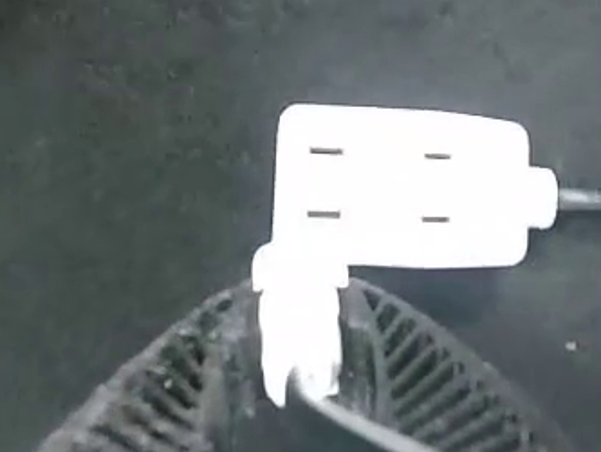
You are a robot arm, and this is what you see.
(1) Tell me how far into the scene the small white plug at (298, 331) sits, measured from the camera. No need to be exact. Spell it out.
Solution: Five inches.
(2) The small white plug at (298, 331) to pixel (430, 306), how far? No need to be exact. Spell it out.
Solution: Two inches.
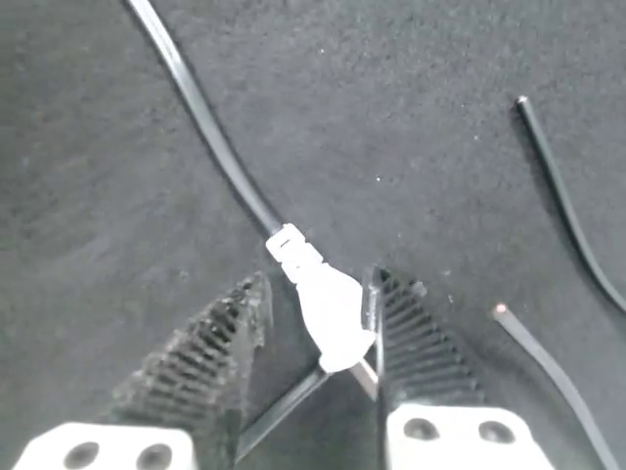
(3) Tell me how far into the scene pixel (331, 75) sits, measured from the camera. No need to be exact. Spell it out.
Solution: Five inches.
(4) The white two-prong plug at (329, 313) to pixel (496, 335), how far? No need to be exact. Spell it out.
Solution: Two inches.
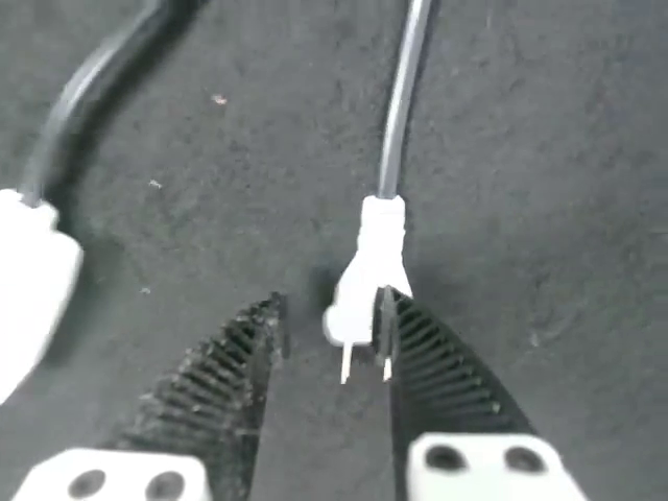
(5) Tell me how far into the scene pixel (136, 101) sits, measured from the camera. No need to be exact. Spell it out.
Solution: Four inches.
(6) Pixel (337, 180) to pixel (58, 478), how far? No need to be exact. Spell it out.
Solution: Three inches.
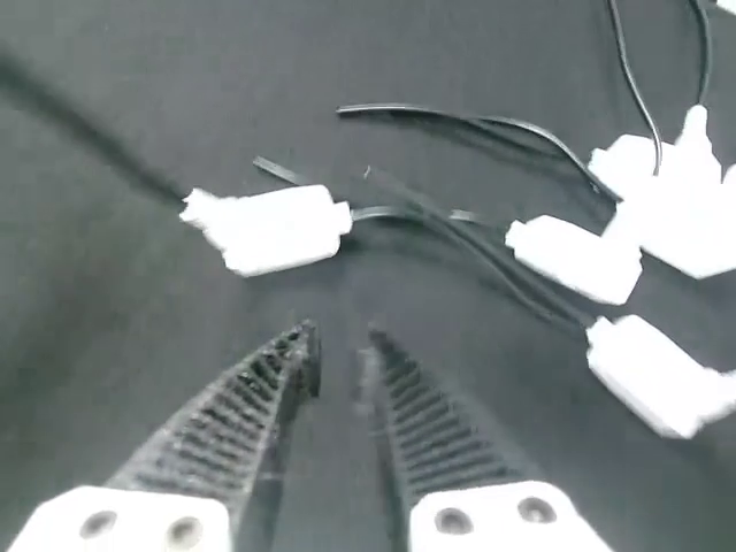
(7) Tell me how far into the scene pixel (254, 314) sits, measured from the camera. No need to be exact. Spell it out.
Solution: Ten inches.
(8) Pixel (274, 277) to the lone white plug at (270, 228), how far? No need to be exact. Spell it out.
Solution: One inch.
